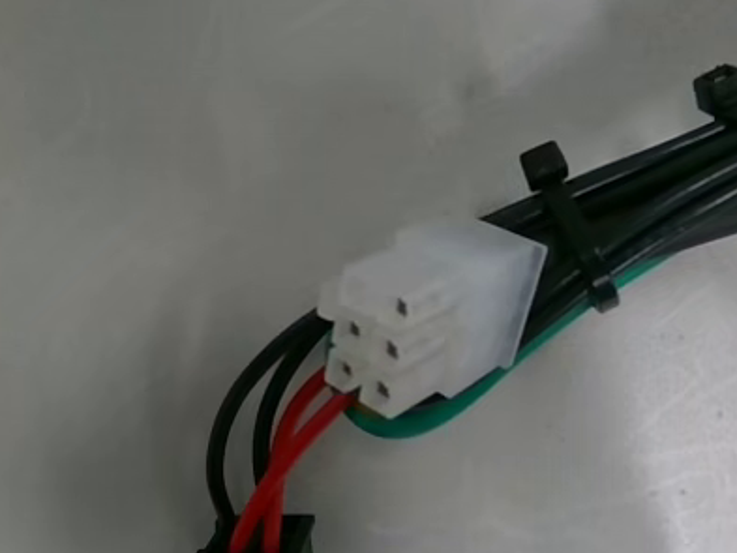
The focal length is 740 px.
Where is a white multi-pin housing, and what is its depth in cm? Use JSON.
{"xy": [428, 315], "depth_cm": 6.3}
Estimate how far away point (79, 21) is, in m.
0.09
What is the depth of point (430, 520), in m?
0.11
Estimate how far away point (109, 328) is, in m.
0.10
